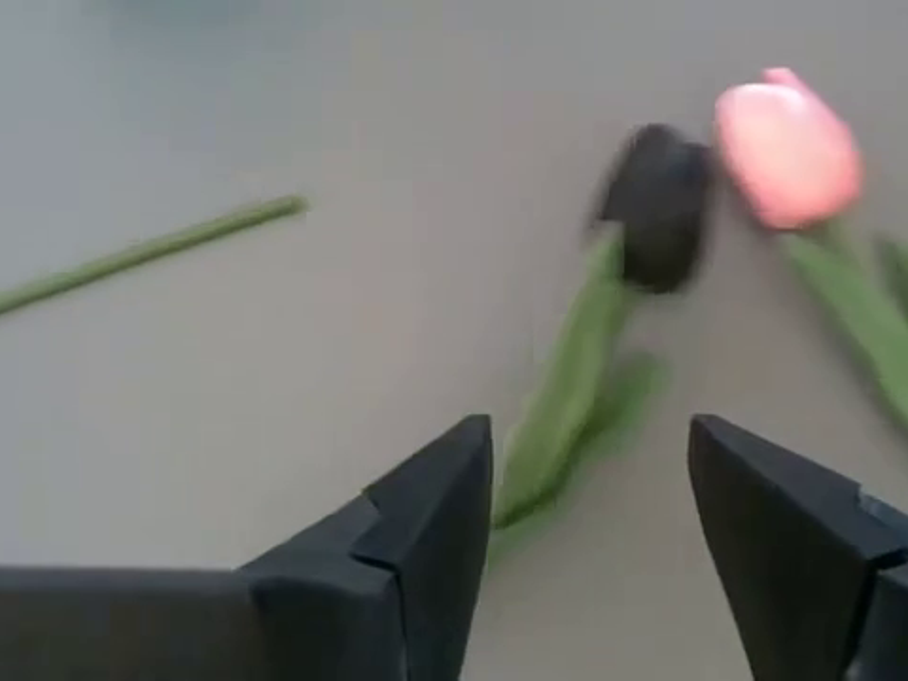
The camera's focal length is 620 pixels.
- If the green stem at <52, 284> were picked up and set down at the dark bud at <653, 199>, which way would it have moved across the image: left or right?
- Right.
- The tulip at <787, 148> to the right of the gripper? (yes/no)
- Yes.
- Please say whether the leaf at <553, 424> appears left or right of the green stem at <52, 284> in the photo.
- Right.
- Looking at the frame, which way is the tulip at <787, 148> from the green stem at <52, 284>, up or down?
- Up.
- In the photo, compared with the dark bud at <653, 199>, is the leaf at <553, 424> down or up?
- Down.
